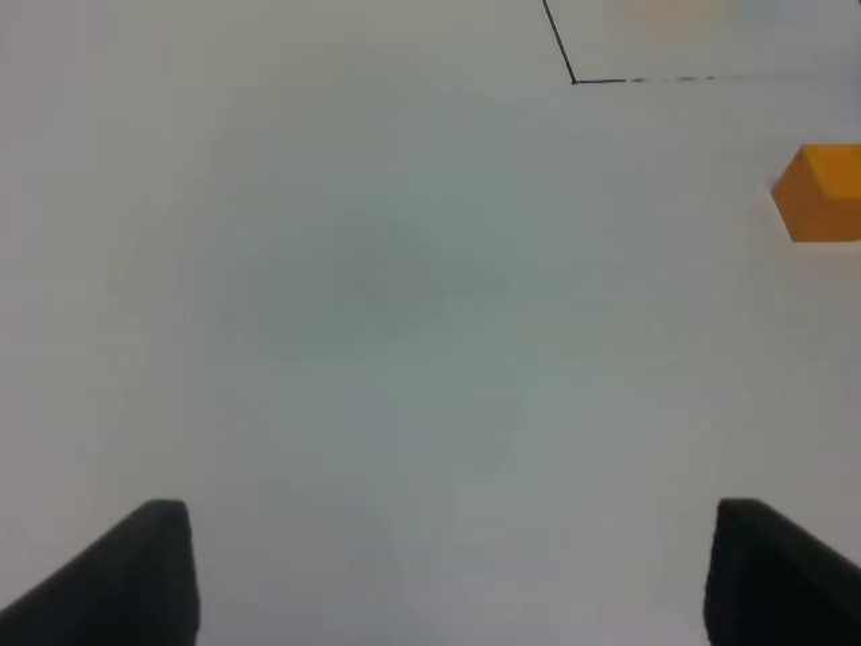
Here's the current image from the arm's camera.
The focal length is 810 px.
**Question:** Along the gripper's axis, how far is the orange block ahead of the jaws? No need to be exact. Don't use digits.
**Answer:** three hundred twenty-seven millimetres

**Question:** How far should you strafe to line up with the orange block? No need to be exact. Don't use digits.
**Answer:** right: two hundred millimetres

